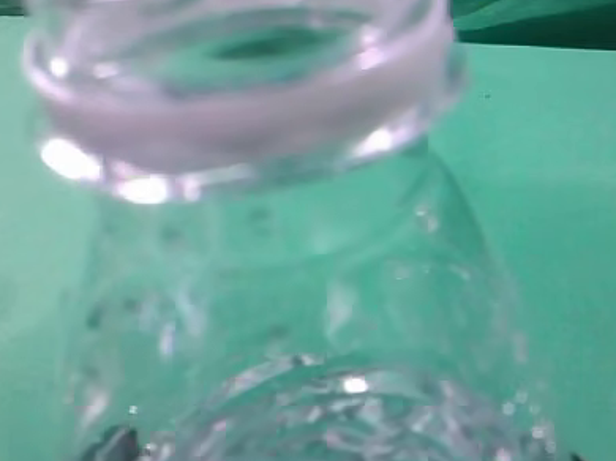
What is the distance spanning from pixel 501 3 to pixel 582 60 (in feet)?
0.247

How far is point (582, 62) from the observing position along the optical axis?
0.405 metres

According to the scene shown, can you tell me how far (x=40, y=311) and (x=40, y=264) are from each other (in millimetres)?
31

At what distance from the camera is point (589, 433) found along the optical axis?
0.724 feet

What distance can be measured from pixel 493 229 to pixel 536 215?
1.9 cm

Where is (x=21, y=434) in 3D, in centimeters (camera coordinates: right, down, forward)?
(-9.0, 6.5, 24.8)

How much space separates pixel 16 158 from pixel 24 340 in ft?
0.477

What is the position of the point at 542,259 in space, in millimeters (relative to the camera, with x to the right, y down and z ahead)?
(87, 11, 284)

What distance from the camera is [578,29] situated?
1.451 ft

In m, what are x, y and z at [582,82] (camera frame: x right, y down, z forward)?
(0.137, -0.074, 0.387)

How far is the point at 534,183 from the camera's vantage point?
32.3cm

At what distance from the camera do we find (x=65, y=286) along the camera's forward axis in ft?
1.007

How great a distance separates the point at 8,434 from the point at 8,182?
0.167 metres

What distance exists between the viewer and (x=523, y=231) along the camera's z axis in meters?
0.299

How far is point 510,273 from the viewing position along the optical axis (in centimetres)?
28.0

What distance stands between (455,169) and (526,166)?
30 millimetres

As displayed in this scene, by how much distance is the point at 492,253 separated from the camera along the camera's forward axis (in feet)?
0.952

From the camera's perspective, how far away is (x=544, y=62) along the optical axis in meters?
0.411
